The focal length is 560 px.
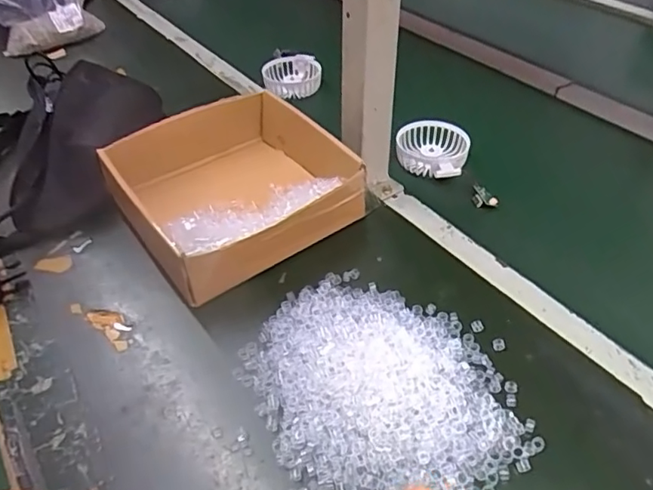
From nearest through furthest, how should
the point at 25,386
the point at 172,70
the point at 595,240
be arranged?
the point at 25,386, the point at 595,240, the point at 172,70

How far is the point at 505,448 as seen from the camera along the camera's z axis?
0.393 metres

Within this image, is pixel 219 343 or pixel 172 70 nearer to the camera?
pixel 219 343

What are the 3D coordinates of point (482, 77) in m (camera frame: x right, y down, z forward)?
(0.243, -0.261, 0.852)

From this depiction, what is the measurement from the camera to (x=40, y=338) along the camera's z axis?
487 mm

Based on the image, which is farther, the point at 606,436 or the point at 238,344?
the point at 238,344

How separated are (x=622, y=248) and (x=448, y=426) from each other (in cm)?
50.7

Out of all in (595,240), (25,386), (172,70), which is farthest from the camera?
(172,70)

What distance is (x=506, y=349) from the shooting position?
453 millimetres

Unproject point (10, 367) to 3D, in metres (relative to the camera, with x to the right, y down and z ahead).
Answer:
(-0.263, 0.101, 0.472)

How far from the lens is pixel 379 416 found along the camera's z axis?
1.285ft

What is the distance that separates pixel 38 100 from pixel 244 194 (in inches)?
9.96

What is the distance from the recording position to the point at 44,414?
43.6cm

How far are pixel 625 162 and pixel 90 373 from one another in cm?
67.9

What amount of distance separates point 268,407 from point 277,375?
0.025 metres

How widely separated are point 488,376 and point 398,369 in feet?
0.256

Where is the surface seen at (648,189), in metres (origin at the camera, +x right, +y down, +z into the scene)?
(0.428, -0.074, 0.729)

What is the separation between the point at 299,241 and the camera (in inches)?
20.88

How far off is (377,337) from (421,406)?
0.063 meters

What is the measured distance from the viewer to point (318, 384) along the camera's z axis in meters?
0.418

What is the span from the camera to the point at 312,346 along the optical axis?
44.7cm

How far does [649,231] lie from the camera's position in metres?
0.747
